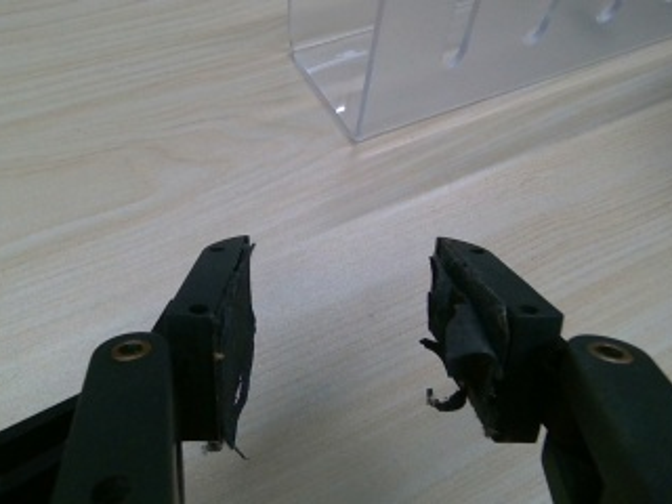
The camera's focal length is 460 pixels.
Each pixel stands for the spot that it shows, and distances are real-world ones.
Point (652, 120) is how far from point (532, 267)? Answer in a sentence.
They're about 10.9 centimeters apart.
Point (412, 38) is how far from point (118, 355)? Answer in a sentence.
They're about 13.7 centimeters apart.
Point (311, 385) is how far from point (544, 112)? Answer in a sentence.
They're about 16.3 centimeters apart.
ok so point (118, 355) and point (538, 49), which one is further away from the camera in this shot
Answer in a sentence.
Point (538, 49) is the more distant one.
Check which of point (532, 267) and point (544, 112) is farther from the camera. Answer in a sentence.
Point (544, 112) sits farther back.
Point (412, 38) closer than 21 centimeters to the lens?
yes
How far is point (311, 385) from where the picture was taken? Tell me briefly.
Looks like 13.9 centimeters.
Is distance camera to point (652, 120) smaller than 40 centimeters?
yes
